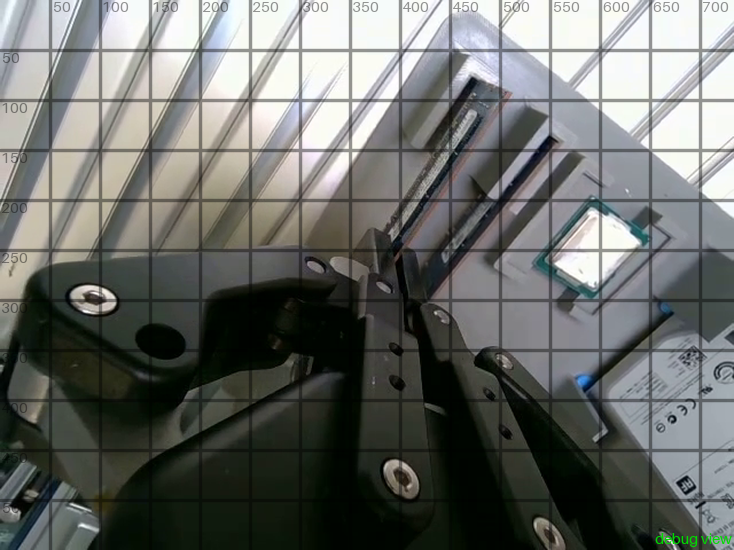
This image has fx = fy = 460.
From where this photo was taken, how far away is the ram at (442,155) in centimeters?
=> Depth: 14.7 centimetres.
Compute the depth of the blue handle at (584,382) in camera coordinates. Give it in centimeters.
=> Around 24.4 centimetres.
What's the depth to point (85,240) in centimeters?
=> Depth: 20.7 centimetres.
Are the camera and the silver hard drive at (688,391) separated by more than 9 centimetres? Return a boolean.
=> true
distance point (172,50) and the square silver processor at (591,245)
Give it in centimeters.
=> ~18.7 centimetres
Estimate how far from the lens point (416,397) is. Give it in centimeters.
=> Roughly 8.1 centimetres from the viewpoint.
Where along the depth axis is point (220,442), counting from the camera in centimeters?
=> About 6.2 centimetres.
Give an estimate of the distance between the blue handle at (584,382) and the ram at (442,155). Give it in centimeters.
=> Straight line: 16.7 centimetres.
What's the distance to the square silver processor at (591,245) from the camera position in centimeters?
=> Its depth is about 19.5 centimetres.
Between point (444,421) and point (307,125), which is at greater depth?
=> It would be point (307,125).
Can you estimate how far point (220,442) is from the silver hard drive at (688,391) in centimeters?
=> I get 21.4 centimetres.
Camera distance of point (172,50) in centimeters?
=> Roughly 17.1 centimetres.
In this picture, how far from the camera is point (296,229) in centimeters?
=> 20.6 centimetres, roughly.
